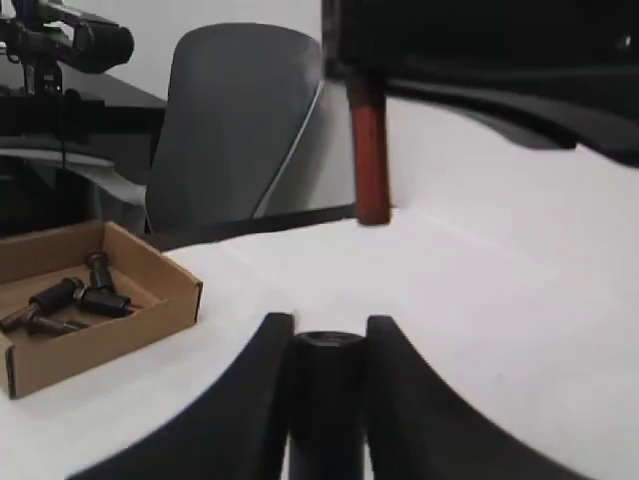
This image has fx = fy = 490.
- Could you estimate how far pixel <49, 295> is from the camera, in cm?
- 40.7 centimeters
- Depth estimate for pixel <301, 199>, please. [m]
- 1.054 meters
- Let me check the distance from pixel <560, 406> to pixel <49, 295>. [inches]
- 16.8 inches
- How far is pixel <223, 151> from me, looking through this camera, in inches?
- 39.7 inches
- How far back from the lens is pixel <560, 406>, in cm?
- 40.4 centimeters
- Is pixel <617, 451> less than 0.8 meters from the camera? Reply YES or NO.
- YES
